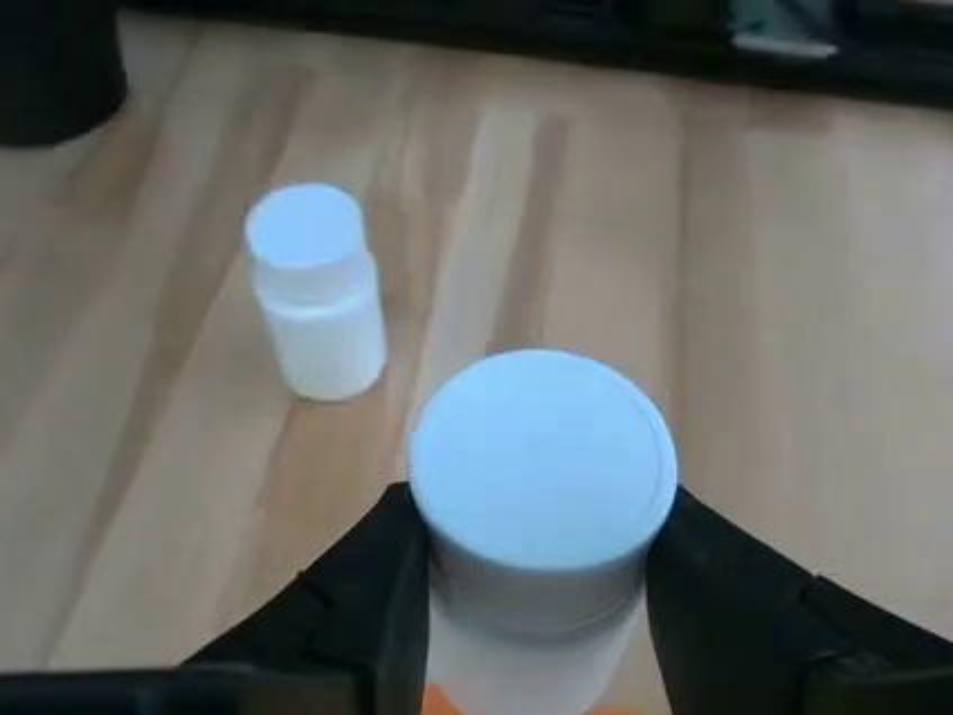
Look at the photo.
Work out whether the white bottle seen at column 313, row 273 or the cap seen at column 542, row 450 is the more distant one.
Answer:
The white bottle.
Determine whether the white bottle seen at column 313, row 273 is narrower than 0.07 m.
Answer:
Yes.
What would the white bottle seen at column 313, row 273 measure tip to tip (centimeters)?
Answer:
~7.5 cm.
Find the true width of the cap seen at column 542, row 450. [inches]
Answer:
~1.3 in.
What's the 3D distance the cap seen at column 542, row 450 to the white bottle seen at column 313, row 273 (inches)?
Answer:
~5.6 in.
